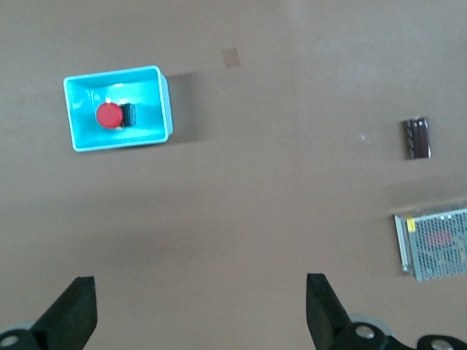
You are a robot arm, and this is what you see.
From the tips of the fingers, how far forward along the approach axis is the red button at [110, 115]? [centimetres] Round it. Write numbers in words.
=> thirty-five centimetres
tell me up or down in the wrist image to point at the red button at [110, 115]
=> up
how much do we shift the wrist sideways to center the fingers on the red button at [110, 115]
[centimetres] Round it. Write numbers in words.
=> left by fifteen centimetres
